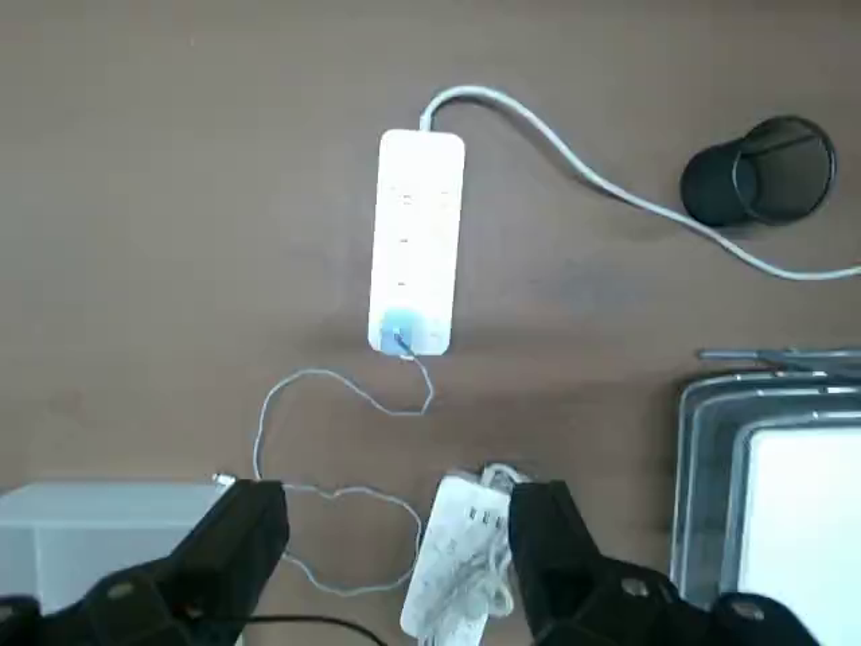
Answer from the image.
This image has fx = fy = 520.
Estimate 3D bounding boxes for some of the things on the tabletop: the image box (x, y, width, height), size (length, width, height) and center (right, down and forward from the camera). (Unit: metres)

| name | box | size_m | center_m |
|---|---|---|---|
| black mesh pen holder | [681, 116, 156, 111] | [0.086, 0.078, 0.104] | [0.286, -0.132, 0.469] |

